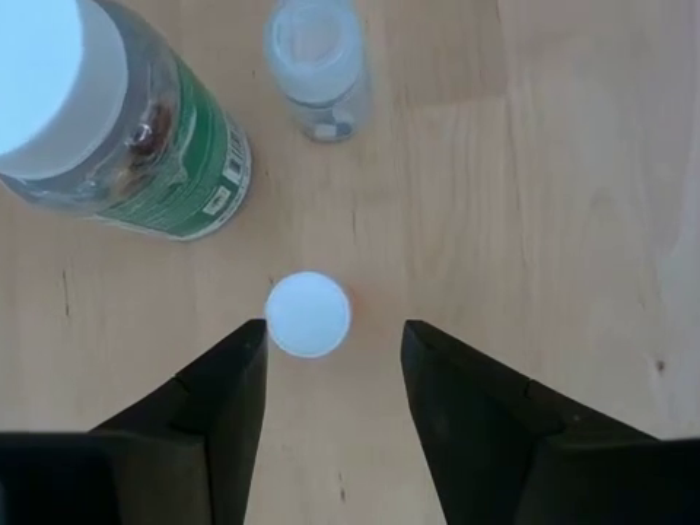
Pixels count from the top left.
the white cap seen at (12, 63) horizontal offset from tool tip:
7 cm to the left
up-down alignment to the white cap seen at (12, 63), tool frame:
6 cm up
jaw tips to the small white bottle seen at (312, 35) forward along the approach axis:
7 cm
